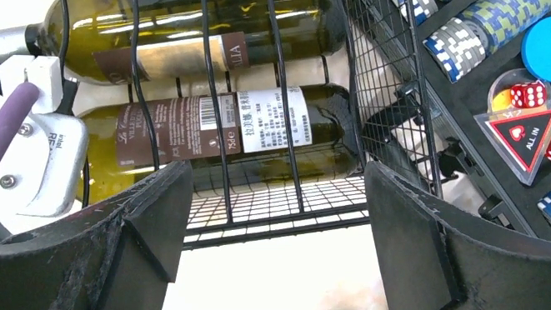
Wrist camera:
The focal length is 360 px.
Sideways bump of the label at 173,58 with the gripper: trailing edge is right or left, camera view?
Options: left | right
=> right
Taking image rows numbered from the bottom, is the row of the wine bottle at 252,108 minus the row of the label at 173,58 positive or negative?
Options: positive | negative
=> negative
